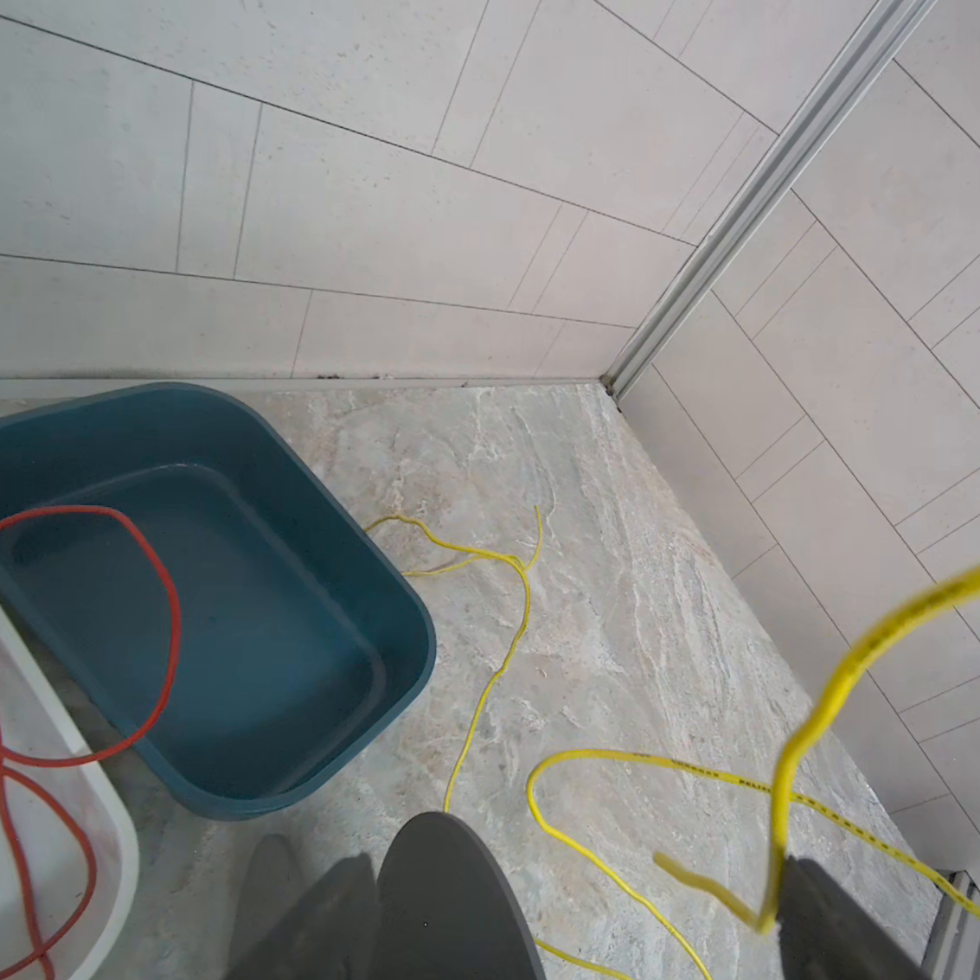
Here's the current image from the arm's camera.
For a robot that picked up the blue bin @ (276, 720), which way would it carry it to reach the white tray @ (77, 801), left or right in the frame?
Left.
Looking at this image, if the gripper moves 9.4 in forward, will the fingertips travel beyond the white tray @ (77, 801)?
Yes.
